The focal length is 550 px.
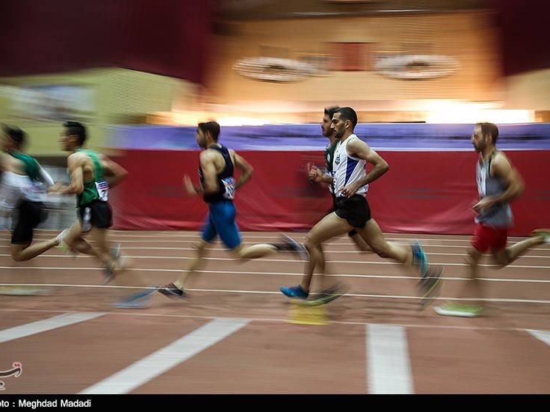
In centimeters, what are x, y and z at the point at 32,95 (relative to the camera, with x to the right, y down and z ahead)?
(-728, -333, 1642)

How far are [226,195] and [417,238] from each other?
8.34 metres

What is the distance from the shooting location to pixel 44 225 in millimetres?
15326

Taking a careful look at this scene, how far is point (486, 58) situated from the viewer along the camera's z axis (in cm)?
1902

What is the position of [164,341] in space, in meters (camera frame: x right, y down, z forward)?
(-0.84, 1.03, 4.16)

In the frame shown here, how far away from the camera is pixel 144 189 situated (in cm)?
1481

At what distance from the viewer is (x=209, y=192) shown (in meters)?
5.31

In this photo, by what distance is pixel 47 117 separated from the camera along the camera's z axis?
1636cm

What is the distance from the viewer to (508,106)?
18.0 metres

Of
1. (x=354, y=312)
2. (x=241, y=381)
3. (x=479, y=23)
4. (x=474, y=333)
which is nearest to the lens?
(x=241, y=381)

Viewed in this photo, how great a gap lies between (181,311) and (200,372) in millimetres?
2069

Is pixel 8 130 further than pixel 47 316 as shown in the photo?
Yes

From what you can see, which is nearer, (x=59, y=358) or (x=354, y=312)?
(x=59, y=358)

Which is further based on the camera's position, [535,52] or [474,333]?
[535,52]

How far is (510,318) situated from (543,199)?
29.5 ft

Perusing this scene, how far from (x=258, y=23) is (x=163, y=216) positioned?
9137 millimetres

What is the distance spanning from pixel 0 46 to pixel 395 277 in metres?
14.8

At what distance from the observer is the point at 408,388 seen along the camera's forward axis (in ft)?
10.0

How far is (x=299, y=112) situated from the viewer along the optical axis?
62.0 ft

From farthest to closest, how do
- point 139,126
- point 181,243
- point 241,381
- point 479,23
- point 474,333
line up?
point 479,23 > point 139,126 > point 181,243 > point 474,333 > point 241,381

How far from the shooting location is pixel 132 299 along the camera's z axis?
555 centimetres

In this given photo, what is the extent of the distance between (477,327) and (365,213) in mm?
1381

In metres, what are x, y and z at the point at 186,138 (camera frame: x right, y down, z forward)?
(-2.43, -1.84, 14.97)
